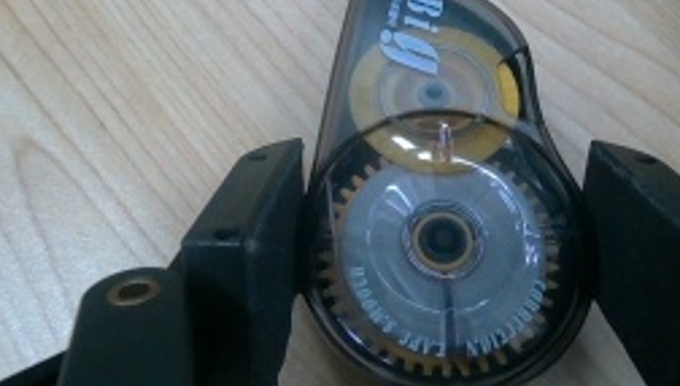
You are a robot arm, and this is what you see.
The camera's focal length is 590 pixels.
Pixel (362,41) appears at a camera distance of 96 millimetres.
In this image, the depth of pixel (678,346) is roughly 71 millimetres.
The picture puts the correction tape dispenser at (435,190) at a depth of 85 millimetres.
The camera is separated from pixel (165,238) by 122 millimetres.
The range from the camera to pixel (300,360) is 113 millimetres.
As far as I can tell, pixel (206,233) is 73 millimetres from the camera.
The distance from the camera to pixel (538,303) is 83 millimetres.
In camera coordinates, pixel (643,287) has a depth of 77 millimetres.
